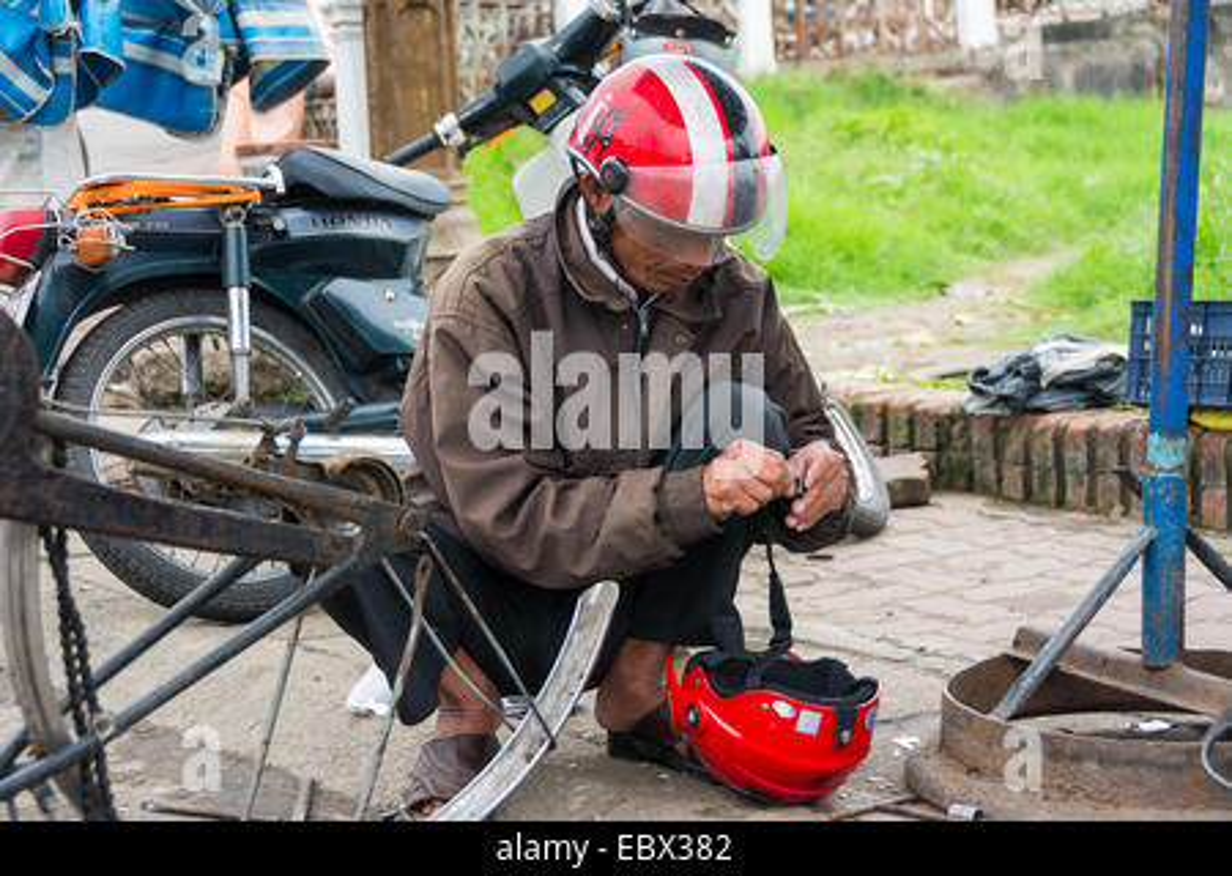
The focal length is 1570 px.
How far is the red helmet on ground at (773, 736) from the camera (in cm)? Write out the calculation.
Edges: (672, 724), (875, 724)
True size ≈ 32.0 cm
Size in pixels = 875 − 672 = 203 px
Distance from the camera = focal length × true size / size in pixels = 1570 × 32.0 / 203 = 247.5 cm
